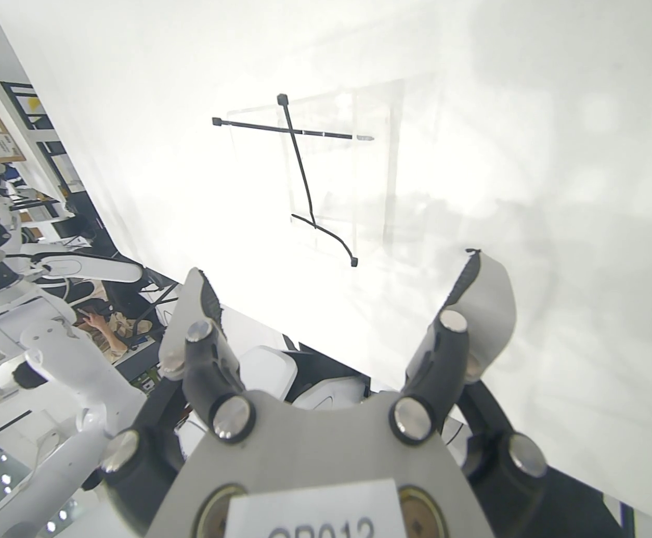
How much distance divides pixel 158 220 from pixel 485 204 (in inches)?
18.86

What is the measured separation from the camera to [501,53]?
0.285ft

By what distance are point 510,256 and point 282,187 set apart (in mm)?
178

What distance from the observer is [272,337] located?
1656 millimetres

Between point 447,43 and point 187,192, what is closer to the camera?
point 447,43

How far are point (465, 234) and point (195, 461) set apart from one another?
0.480ft

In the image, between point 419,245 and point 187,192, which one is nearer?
point 419,245

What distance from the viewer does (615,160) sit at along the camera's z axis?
3.21 inches

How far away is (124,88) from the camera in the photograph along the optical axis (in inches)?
11.02

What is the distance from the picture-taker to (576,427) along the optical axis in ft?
0.463

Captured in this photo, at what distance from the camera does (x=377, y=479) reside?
5.1 cm

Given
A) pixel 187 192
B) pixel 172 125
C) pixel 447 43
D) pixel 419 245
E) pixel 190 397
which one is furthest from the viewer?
pixel 187 192

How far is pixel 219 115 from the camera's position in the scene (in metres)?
0.210

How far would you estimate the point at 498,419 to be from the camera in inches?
3.00

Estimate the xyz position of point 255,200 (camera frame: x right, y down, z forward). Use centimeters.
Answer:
(-7.1, -7.1, 23.7)

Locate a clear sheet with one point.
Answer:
(383, 167)

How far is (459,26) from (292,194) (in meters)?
0.147

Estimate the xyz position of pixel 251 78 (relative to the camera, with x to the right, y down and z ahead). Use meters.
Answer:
(-0.055, -0.145, 0.170)
